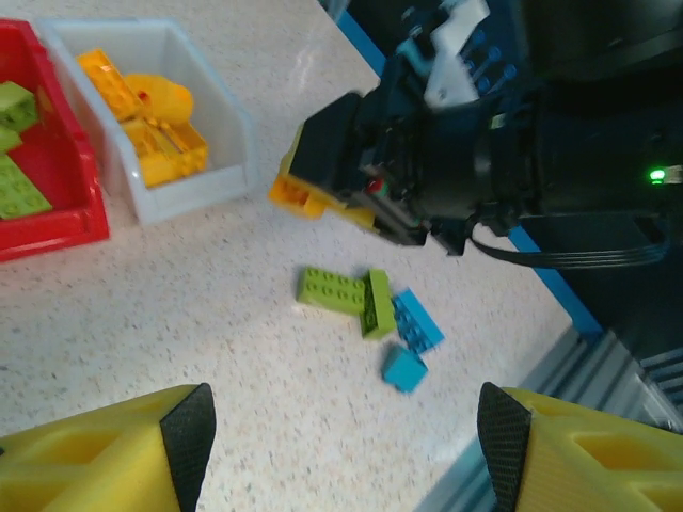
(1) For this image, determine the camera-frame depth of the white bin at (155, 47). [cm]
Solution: 40.5 cm
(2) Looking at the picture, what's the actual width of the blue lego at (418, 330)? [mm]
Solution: 35 mm
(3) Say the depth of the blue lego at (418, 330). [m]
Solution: 0.409 m
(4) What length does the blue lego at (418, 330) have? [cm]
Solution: 6.0 cm
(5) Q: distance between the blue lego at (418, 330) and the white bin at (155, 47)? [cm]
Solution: 38.1 cm
